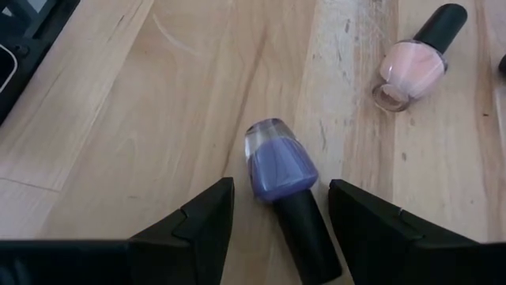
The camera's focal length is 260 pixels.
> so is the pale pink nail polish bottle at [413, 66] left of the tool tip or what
No
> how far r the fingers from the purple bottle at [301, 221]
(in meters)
0.020 m
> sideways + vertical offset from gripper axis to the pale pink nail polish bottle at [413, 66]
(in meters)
Right by 0.057 m / up by 0.048 m
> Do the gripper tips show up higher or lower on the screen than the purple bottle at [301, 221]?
Higher
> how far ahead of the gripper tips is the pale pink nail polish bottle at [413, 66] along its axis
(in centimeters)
1.7 cm
